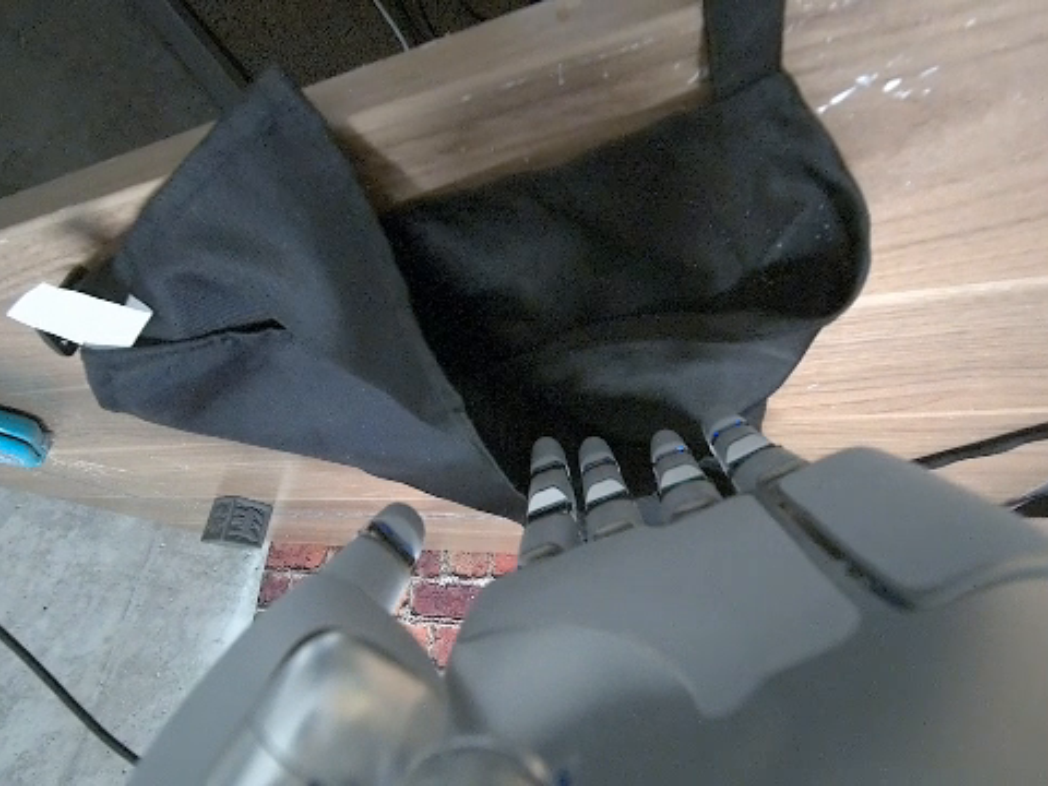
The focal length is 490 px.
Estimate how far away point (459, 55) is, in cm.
12.9
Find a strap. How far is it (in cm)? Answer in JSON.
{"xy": [739, 55], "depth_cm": 11.6}
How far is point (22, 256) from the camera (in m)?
0.210
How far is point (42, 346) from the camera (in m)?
0.290
